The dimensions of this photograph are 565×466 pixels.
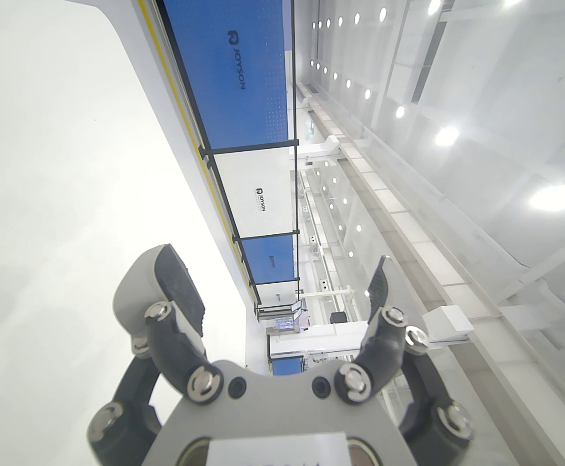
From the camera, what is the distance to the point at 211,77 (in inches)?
59.10

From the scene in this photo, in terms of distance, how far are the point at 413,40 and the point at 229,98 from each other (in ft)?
13.466

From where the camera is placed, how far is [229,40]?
52.93 inches

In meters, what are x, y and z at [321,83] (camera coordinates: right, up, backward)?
(1.570, 5.281, -6.765)

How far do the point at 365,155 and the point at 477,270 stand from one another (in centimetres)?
336.5

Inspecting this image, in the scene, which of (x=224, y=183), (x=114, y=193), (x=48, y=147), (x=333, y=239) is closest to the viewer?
(x=48, y=147)

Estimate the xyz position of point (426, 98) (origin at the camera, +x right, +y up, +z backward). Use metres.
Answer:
(2.646, 2.439, -3.449)

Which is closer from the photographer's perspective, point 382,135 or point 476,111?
point 476,111

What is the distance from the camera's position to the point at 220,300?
0.629 metres

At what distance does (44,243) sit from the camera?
16.0 cm

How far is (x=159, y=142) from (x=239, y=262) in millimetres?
2578

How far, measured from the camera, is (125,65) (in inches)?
10.28

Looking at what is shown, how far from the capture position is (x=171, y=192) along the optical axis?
14.27 inches

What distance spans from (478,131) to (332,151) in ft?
10.457

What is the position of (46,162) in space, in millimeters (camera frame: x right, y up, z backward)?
(-190, 61, -162)

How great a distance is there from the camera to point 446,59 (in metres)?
3.069

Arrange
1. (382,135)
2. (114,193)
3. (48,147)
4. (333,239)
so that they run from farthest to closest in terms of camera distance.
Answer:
1. (333,239)
2. (382,135)
3. (114,193)
4. (48,147)

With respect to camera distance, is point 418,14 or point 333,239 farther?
point 333,239

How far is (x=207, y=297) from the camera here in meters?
0.521

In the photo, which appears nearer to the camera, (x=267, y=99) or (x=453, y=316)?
(x=267, y=99)

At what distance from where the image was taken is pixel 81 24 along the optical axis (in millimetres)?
203

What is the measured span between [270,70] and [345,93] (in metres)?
5.375

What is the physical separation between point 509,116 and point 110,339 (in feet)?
13.791
